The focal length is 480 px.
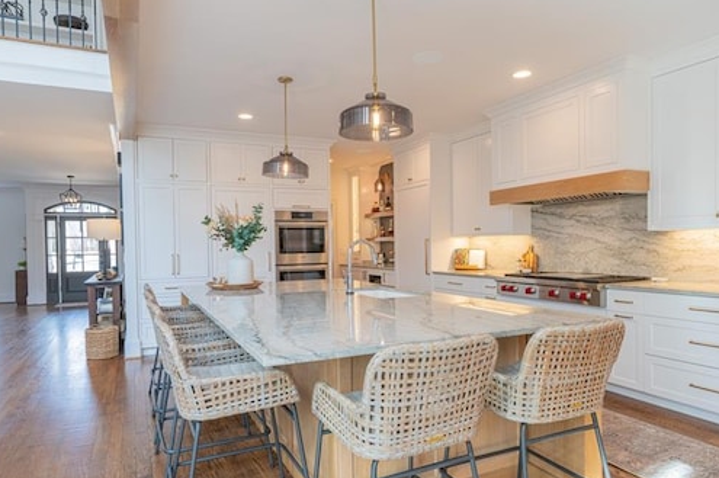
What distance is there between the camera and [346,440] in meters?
1.55

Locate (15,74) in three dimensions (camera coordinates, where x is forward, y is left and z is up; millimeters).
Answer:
(3614, 2603, 1237)

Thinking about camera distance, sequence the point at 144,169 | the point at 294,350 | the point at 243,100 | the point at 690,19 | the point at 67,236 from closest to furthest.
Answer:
the point at 294,350, the point at 690,19, the point at 243,100, the point at 144,169, the point at 67,236

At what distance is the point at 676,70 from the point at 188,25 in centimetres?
326

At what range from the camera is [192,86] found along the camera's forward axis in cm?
383

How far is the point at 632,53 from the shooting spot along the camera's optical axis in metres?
3.35

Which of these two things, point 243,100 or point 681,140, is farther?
point 243,100

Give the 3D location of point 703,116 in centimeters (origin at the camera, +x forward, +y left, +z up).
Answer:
(324, -230, 81)

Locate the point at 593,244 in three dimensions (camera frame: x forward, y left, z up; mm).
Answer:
(4258, -2080, -56)

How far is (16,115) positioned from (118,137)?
901 millimetres

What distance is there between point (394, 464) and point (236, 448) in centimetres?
120

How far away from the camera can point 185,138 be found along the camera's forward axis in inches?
203

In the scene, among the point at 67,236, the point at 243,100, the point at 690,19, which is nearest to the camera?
the point at 690,19

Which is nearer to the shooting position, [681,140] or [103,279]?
[681,140]

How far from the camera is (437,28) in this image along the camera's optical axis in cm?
288

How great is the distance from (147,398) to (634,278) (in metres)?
3.91

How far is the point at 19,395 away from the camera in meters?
3.72

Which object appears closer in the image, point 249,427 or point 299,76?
point 249,427

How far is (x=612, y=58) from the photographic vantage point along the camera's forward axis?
11.3ft

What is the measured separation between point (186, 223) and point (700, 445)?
4756 millimetres

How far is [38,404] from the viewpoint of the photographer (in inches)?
138

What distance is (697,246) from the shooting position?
3.53 m

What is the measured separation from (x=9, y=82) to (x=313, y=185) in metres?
3.06
